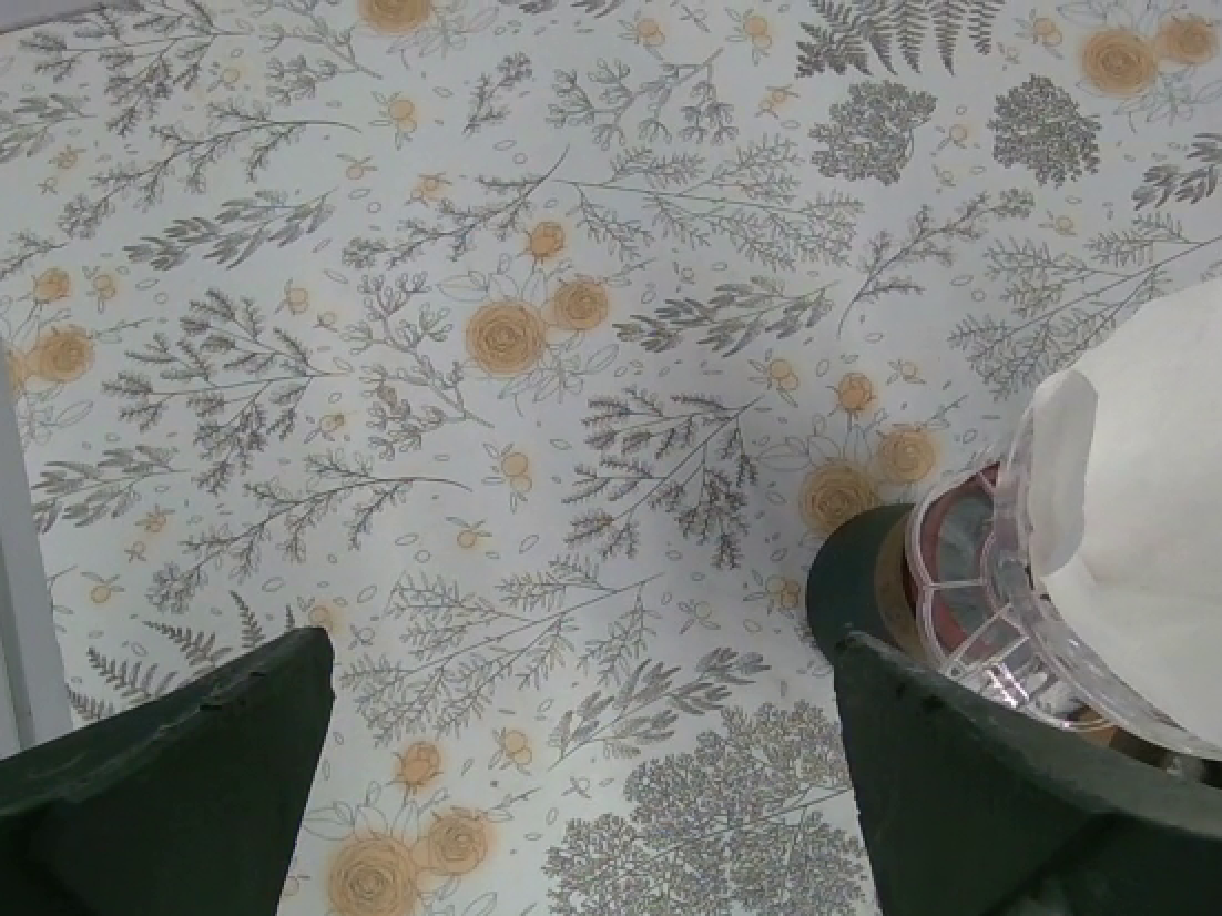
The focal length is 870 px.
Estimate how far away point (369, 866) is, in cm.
39.0
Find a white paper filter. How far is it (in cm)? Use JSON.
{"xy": [1165, 438], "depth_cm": 21.2}
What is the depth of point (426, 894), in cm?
38.8
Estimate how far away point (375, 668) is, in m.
0.404
